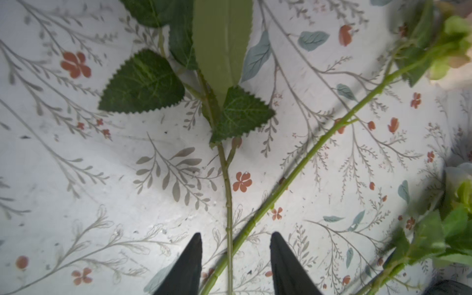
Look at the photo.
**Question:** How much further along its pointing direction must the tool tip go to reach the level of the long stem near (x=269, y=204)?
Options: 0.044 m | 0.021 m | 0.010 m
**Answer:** 0.044 m

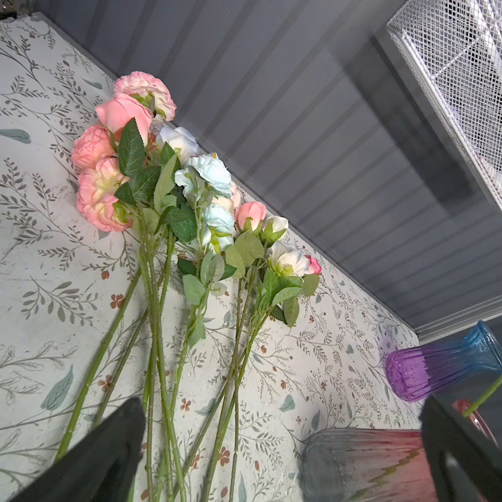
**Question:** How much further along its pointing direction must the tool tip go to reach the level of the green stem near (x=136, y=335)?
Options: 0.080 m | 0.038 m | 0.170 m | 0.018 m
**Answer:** 0.170 m

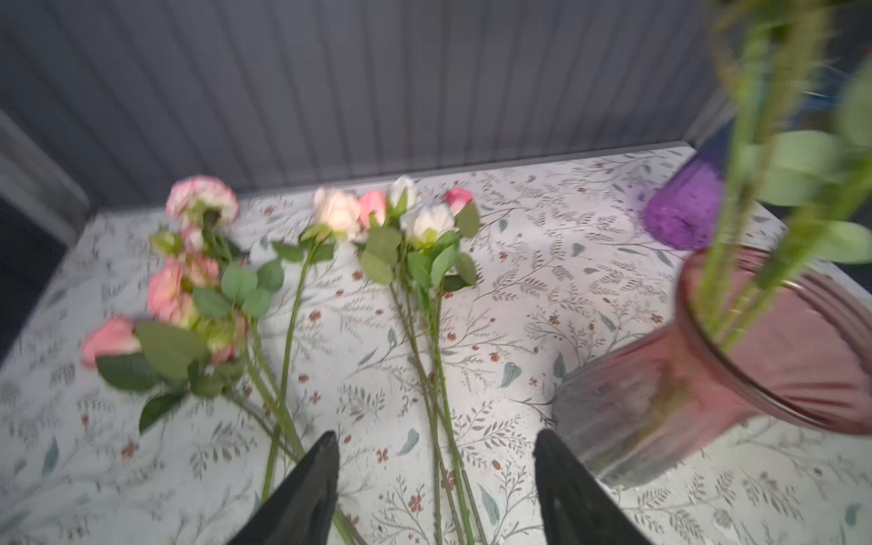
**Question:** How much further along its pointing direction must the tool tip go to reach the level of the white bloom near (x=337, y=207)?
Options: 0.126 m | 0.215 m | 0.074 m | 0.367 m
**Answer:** 0.367 m

